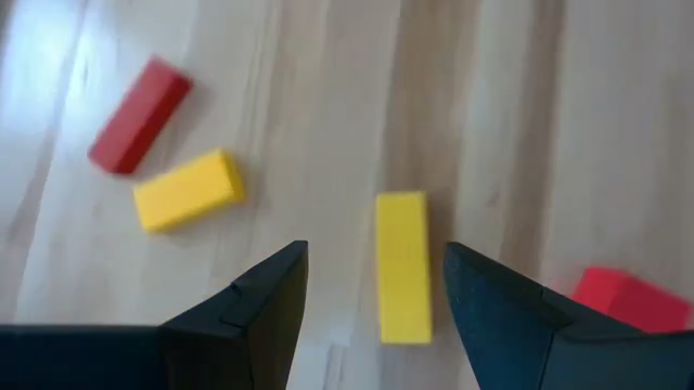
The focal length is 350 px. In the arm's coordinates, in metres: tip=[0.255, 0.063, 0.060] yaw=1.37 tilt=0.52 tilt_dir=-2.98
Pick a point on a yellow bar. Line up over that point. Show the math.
Yellow bar: pixel (402, 265)
Spot straight below the gripper: (396, 255)
Error right in the picture: about 0.002 m
Error up in the picture: about -0.006 m
Picture right, in the arm's axes = (cos(yaw), sin(yaw)) = (cos(1.37), sin(1.37)) = (0.199, 0.980)
Picture up, in the arm's axes = (-sin(yaw), cos(yaw)) = (-0.980, 0.199)
Move = error right * picture right + error up * picture up = 0.002 * (0.199, 0.980) + (-0.006) * (-0.980, 0.199) = (0.006, 0.001) m
Target = tip + move = (0.255, 0.063) + (0.006, 0.001) = (0.261, 0.064) m
Length of the move = sqrt(0.006^2 + 0.001^2) = 0.006 m
Already lined up (within 0.02 m)? 0.006 < 0.02, so yes
